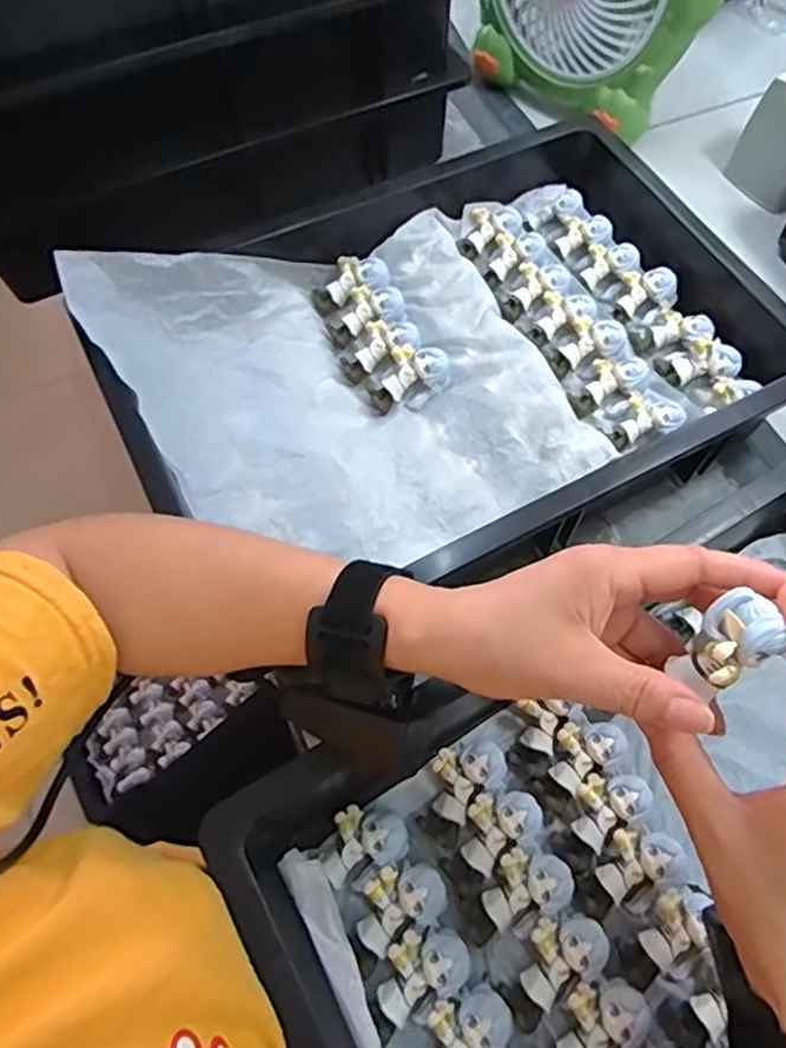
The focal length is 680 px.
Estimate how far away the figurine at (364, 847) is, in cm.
39.6
